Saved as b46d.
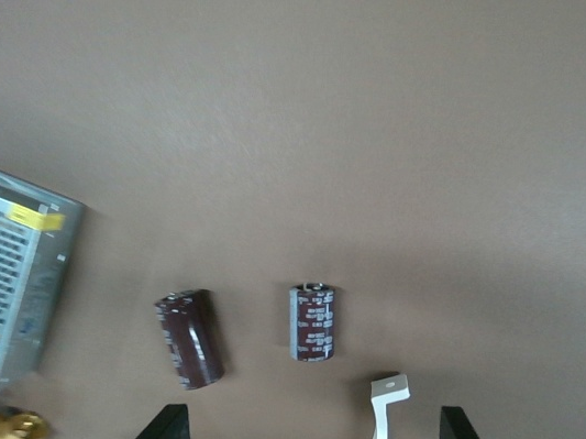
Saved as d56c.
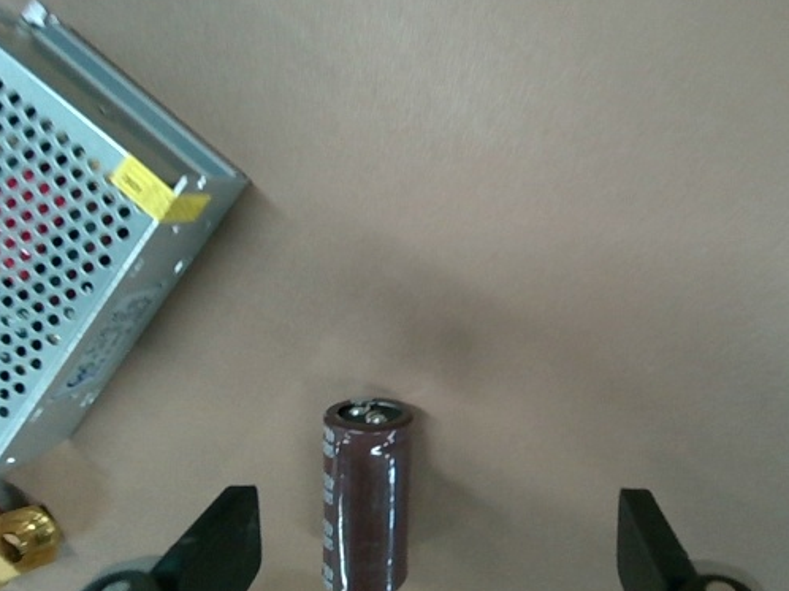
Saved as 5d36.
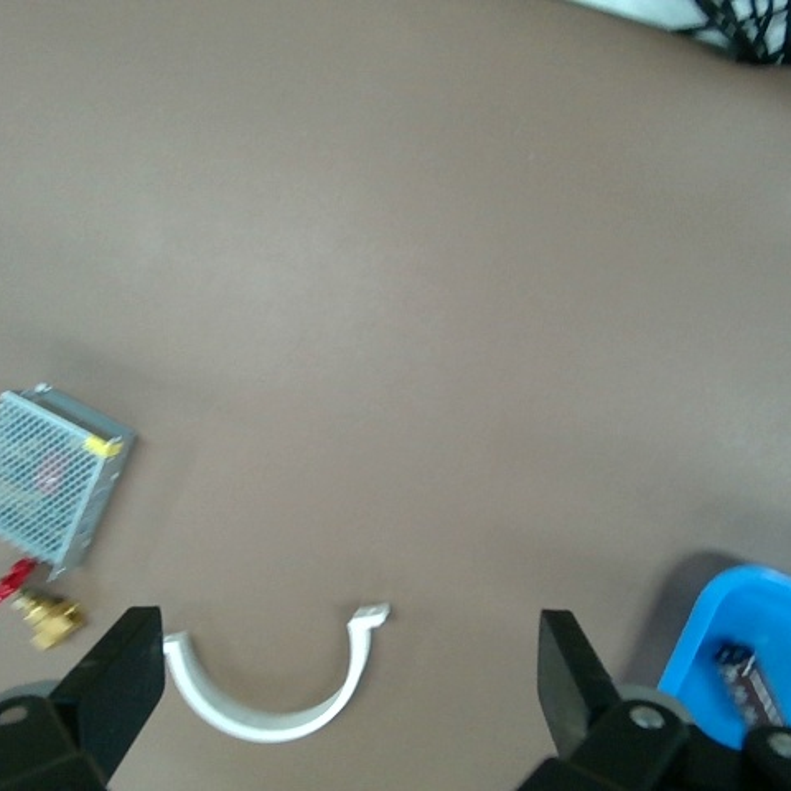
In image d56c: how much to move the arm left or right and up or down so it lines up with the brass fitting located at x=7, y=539 left: 0.168 m; down: 0.038 m
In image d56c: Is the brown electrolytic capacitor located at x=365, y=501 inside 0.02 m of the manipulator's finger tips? no
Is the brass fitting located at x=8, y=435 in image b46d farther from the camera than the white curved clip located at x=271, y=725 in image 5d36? no
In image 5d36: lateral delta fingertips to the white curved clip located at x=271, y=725 left: 0.088 m
